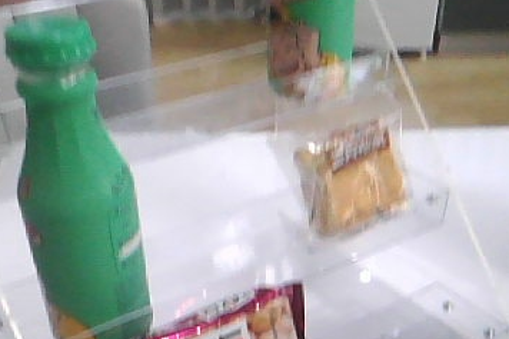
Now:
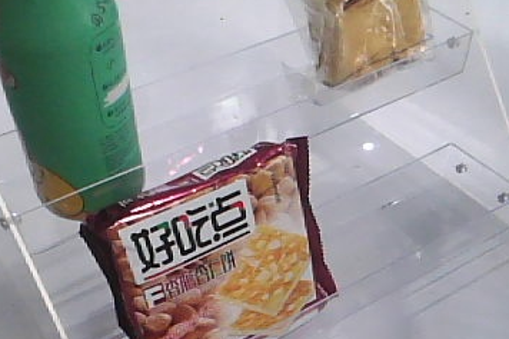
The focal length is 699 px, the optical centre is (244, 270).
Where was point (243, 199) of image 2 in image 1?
[244, 337]
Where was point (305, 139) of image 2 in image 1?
[300, 285]
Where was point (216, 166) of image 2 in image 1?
[219, 307]
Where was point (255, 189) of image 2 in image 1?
[254, 328]
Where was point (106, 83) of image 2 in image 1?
[122, 241]
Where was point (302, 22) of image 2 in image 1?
[295, 182]
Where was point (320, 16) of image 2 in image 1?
[312, 179]
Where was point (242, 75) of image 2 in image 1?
[242, 220]
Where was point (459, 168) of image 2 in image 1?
[446, 305]
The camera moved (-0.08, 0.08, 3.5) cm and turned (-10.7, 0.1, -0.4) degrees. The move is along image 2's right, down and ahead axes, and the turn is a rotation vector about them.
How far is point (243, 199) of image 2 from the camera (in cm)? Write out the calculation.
In image 1: (244, 337)
Lens distortion: small
Corrected for the turn = (244, 337) rotated by (10.7, -0.1, 0.4) degrees = (243, 206)
Parallax in y = 206 - 199 = 7 px, too small to triangulate
Depth ≈ 40.2 cm
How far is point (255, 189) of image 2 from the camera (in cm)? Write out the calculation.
In image 1: (254, 328)
Lens distortion: small
Corrected for the turn = (254, 328) rotated by (10.7, -0.1, 0.4) degrees = (253, 197)
Parallax in y = 197 - 189 = 8 px, too small to triangulate
Depth ≈ 40.4 cm
